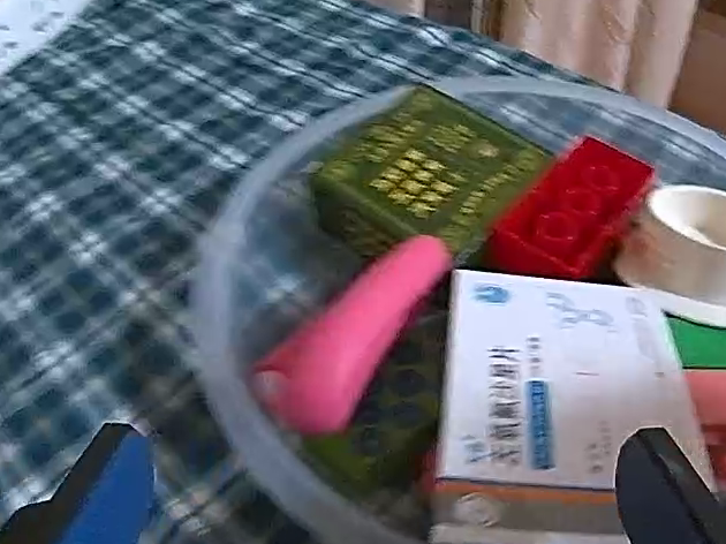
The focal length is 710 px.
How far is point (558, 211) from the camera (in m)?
0.241
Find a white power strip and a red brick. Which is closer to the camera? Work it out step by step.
White power strip: at (10, 31), depth ≈ 36.8 cm
Red brick: at (569, 204), depth ≈ 23.6 cm
Depths: 23.6 < 36.8
Answer: red brick
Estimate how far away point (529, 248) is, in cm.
22.3
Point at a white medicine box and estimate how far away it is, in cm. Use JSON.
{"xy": [552, 383], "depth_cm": 16.7}
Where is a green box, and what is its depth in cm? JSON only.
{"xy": [425, 170], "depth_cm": 24.6}
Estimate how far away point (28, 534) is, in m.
0.081
